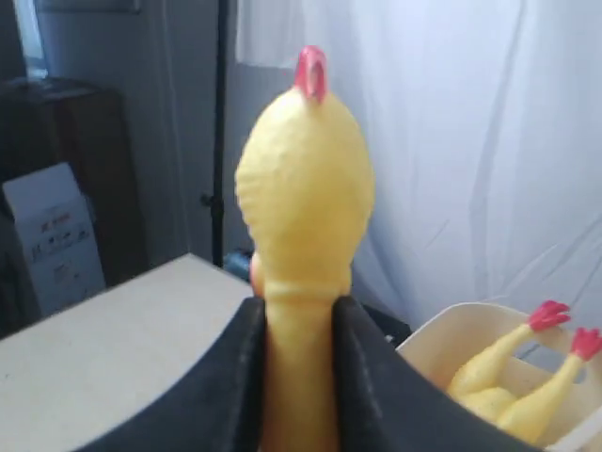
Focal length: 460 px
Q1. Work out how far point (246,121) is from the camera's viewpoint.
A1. 104 cm

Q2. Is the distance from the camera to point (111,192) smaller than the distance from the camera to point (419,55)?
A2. nope

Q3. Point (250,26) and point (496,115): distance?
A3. 56 cm

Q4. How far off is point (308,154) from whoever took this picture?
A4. 10 cm

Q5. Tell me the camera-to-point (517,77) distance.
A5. 57 cm

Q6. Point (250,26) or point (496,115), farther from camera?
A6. point (250,26)

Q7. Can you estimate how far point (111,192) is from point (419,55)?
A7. 98 cm

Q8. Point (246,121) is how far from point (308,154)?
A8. 96 cm

